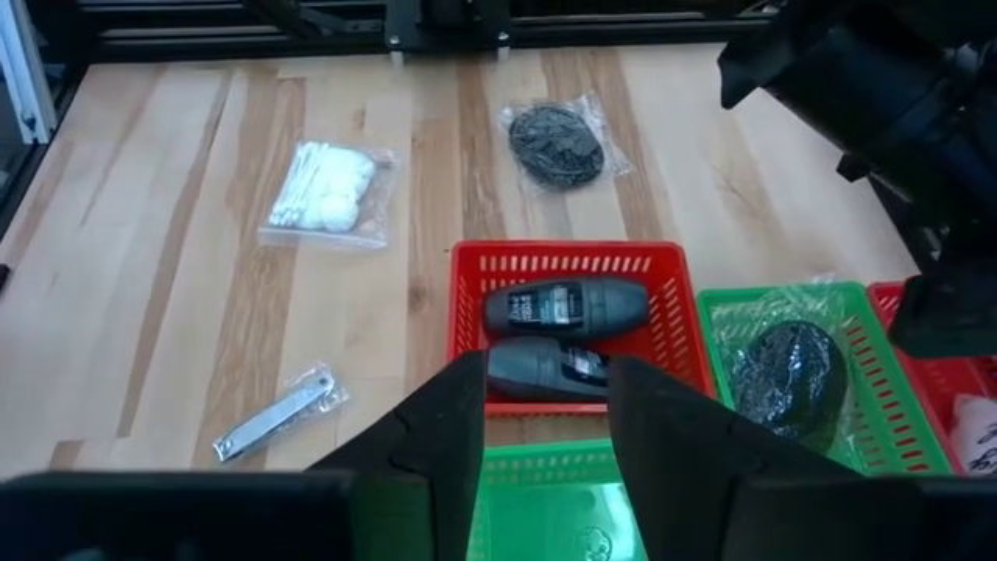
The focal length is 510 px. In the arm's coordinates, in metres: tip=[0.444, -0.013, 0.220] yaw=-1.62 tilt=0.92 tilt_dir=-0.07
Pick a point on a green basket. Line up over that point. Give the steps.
Green basket: at (891, 444)
Spot straight below the gripper: (510, 515)
Gap right in the picture ≈ 0.226 m
Gap up in the picture ≈ 0.033 m
Picture right, in the arm's axes = (cos(yaw), sin(yaw)) = (cos(-1.62), sin(-1.62)) = (-0.049, -0.999)
Picture up, in the arm's axes = (-sin(yaw), cos(yaw)) = (0.999, -0.049)
Move = gap right × picture right + gap up × picture up = 0.226 × (-0.049, -0.999) + 0.033 × (0.999, -0.049) = (0.022, -0.227) m
Goal = tip + move = (0.444, -0.013) + (0.022, -0.227) = (0.466, -0.240) m
Length of the move = √(0.022² + (-0.227)²) = 0.228 m
Lined up already (within 0.02 m)? 0.228 ≥ 0.02, so no
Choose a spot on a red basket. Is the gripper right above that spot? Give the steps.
Red basket: at (493, 265)
Spot straight below the gripper: (510, 515)
Gap right in the picture ≈ -0.013 m
Gap up in the picture ≈ 0.153 m
Picture right, in the arm's axes = (cos(yaw), sin(yaw)) = (cos(-1.62), sin(-1.62)) = (-0.049, -0.999)
Picture up, in the arm's axes = (-sin(yaw), cos(yaw)) = (0.999, -0.049)
Move = gap right × picture right + gap up × picture up = -0.013 × (-0.049, -0.999) + 0.153 × (0.999, -0.049) = (0.153, 0.005) m
Goal = tip + move = (0.444, -0.013) + (0.153, 0.005) = (0.597, -0.008) m
Length of the move = √(0.153² + 0.005²) = 0.153 m
Lined up (within 0.02 m)? 0.153 ≥ 0.02, so no
